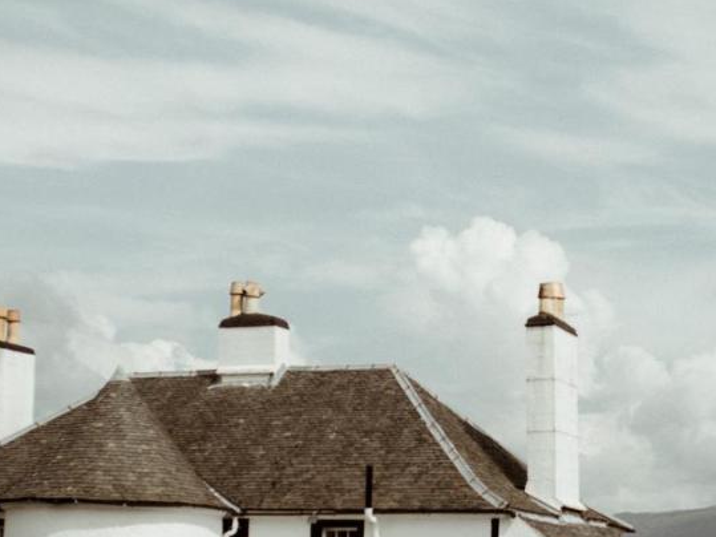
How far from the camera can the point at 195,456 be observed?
32.8 meters

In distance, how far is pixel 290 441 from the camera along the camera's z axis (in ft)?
107

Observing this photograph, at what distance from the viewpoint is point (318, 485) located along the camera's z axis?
102ft

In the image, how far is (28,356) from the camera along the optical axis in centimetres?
3371

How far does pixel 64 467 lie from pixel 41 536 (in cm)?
141

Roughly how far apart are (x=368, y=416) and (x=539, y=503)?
4271 millimetres

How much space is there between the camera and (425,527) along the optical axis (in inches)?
1186

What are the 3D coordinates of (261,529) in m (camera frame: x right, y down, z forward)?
(-2.05, 5.54, 31.17)

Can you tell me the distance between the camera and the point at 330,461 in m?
31.6

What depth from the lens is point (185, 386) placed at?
34820 millimetres

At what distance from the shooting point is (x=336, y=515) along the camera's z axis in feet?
100

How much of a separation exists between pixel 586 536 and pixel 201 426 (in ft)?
29.7

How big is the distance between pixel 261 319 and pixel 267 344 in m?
0.62

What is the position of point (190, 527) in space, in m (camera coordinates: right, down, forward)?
(-3.32, 5.16, 29.45)

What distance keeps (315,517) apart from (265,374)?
475 cm

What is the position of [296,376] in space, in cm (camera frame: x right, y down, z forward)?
(-141, 253, 3438)

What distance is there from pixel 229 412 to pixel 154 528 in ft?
17.5

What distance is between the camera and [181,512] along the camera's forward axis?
96.1ft
